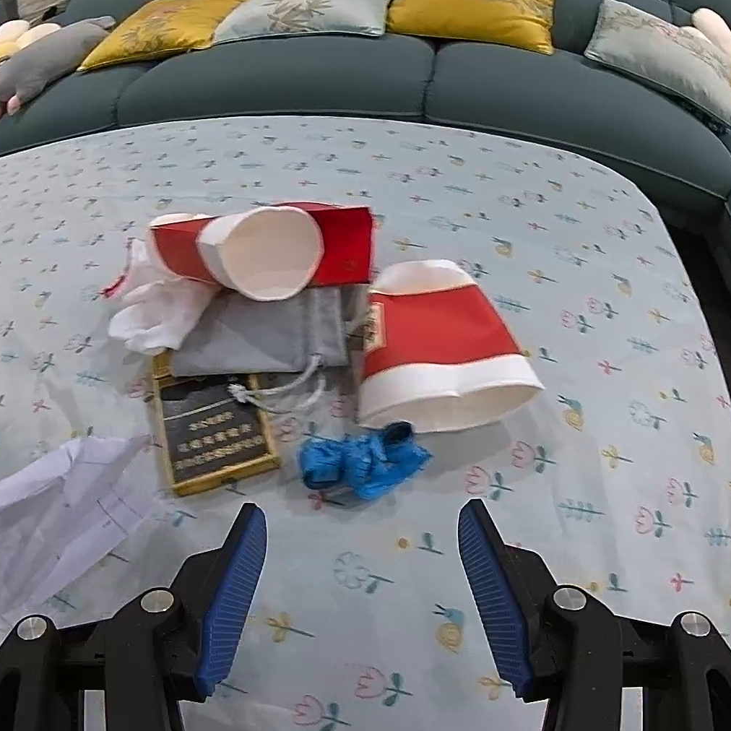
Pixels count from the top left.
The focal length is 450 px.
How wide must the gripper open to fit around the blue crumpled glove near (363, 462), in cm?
3.1 centimetres

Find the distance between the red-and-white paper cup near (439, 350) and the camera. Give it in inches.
8.3 inches

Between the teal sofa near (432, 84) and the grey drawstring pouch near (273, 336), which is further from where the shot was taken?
the teal sofa

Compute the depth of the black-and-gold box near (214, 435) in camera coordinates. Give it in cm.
21.2 centimetres

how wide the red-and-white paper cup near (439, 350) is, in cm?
7.9 centimetres

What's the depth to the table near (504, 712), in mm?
154 millimetres

